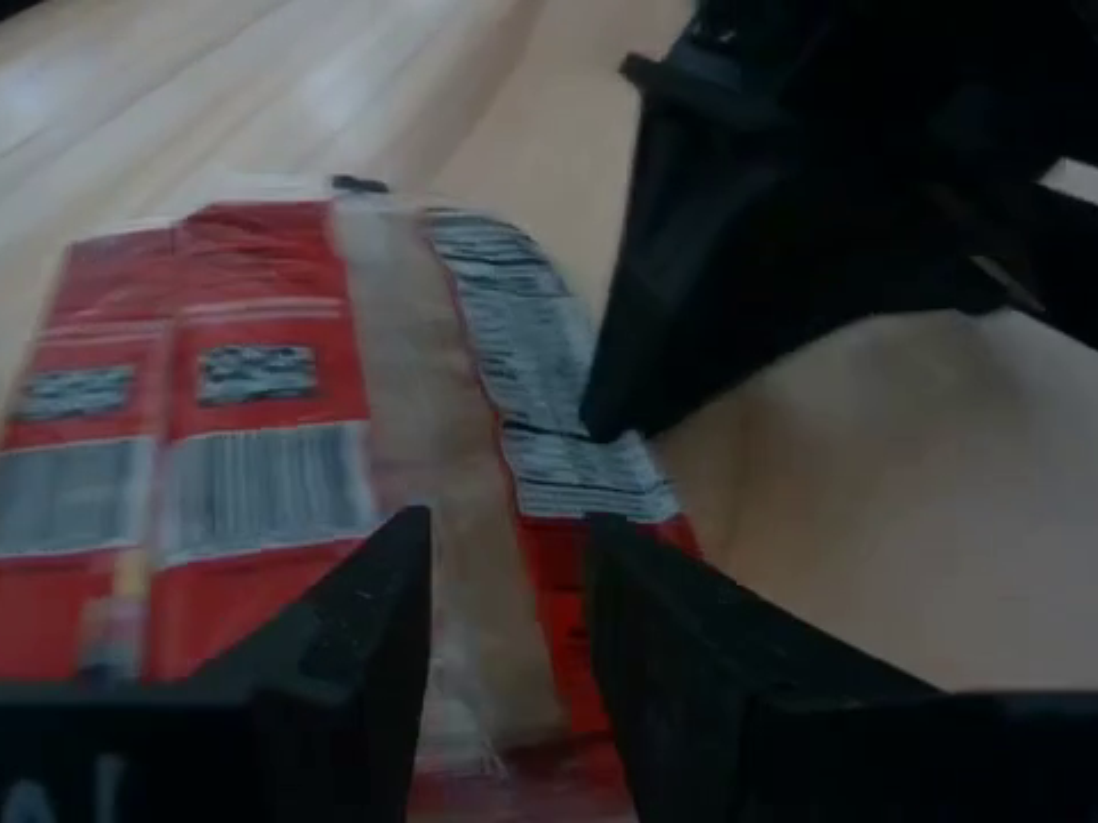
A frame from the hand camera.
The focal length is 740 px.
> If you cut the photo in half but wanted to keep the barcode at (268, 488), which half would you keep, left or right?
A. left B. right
A.
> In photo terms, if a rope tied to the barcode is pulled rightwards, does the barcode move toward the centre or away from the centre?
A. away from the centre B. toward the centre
B.
